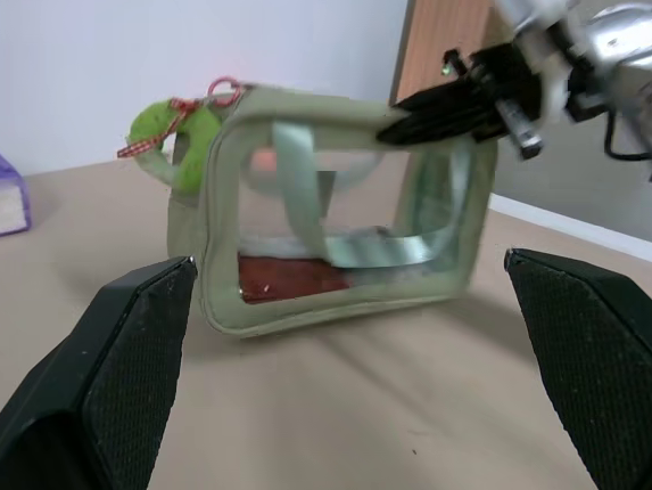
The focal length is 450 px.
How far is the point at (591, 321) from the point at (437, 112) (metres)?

~0.261 meters

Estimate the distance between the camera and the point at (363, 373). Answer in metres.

~0.321 meters

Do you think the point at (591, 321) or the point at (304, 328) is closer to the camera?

The point at (591, 321)

